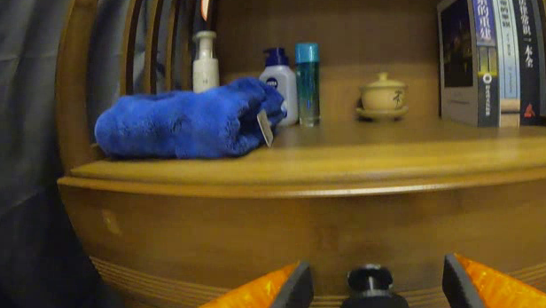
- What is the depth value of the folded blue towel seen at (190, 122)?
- approximately 9.2 inches
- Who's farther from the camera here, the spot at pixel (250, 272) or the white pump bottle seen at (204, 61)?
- the white pump bottle seen at (204, 61)
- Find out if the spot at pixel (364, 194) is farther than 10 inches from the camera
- no
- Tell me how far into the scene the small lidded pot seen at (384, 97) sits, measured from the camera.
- approximately 16.1 inches
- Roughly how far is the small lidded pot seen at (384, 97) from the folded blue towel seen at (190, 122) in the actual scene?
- approximately 12.1 inches
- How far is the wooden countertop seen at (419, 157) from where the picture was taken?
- approximately 7.1 inches
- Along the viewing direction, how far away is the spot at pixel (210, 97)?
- approximately 9.4 inches
